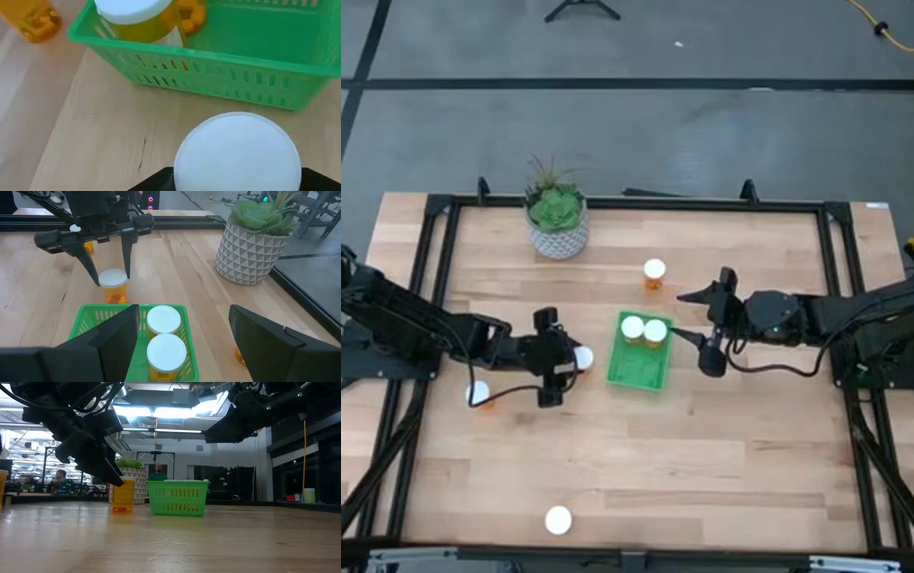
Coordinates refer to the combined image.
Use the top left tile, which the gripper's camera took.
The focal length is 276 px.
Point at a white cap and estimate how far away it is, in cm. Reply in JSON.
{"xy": [186, 176], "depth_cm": 9.8}
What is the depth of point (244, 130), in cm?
10.2
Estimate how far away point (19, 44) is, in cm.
24.8
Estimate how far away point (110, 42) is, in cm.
15.1
